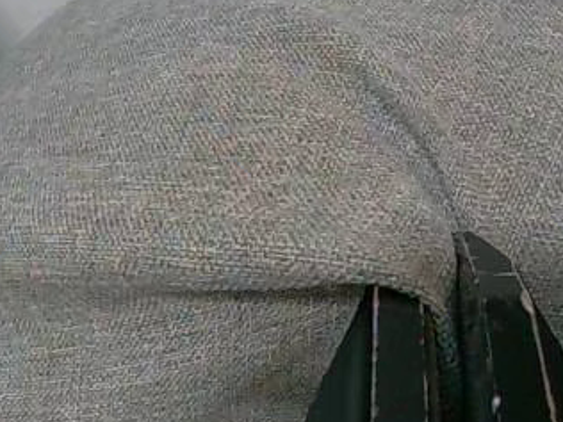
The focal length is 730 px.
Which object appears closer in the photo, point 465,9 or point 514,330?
point 514,330

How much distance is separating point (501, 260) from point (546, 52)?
0.04m

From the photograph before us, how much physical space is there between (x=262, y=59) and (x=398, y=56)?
2.2 cm

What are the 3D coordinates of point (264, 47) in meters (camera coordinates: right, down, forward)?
(-0.002, -0.025, 0.112)

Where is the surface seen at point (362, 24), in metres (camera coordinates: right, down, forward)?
(0.014, -0.031, 0.121)

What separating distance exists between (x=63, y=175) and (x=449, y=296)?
0.06 metres

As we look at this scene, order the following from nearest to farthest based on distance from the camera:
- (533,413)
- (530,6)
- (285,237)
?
(533,413) < (285,237) < (530,6)

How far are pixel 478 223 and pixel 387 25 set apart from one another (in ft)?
0.13

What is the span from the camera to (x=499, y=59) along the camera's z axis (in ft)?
0.38

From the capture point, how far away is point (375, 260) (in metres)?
0.09

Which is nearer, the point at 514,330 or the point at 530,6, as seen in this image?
the point at 514,330

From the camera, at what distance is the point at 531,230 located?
0.338ft

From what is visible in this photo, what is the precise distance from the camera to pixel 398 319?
0.277 feet

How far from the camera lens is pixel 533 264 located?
0.337 feet

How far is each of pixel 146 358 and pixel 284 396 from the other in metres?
0.02

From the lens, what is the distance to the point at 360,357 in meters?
0.08

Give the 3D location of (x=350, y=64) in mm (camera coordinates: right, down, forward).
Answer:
(11, -22, 110)

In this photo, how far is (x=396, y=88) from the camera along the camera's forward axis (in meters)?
0.11

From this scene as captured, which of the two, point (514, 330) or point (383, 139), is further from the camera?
point (383, 139)

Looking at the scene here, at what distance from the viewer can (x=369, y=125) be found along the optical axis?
10.4 cm

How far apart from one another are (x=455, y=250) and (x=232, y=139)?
0.03 m

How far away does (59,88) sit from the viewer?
122 mm

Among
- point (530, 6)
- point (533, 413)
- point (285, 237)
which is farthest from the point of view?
point (530, 6)
